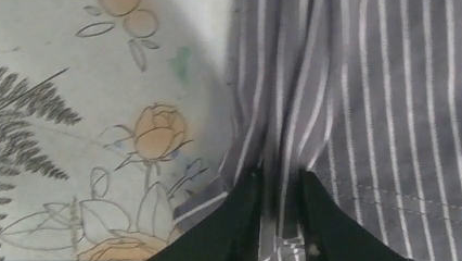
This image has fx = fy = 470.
Straight-line distance, gripper fingertips to the grey striped underwear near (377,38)? (Unit: centimetres) Answer in JSON.
Answer: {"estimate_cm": 5.8}
